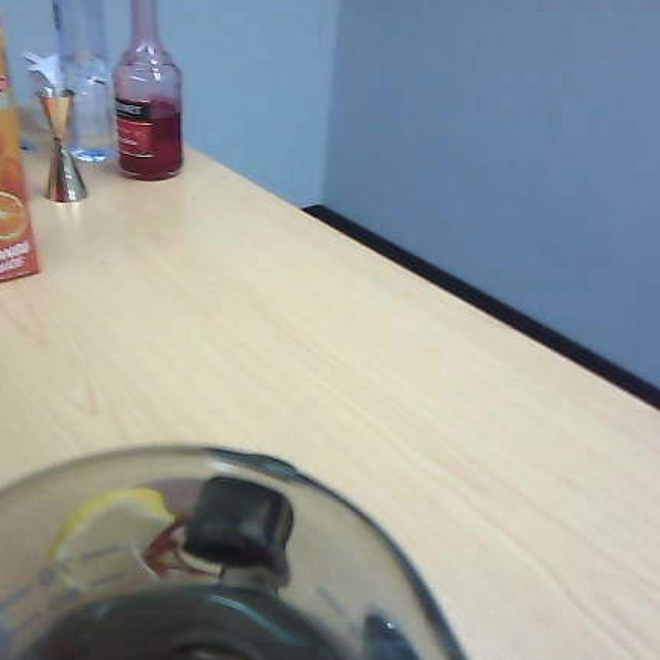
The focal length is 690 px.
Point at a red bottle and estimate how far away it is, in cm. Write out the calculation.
Position in the image: (145, 75)
Endpoints: (115, 90), (180, 89)
Size in the image = sqrt((180 - 115)**2 + (90 - 89)**2) = 65 px
Actual size ~ 8.2 cm
Distance from the camera = focal length * actual size / size in the image = 690 * 8.2 / 65 = 87.0 cm
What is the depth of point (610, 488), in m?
0.48
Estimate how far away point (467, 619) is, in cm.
39.7
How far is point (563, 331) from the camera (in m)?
1.82
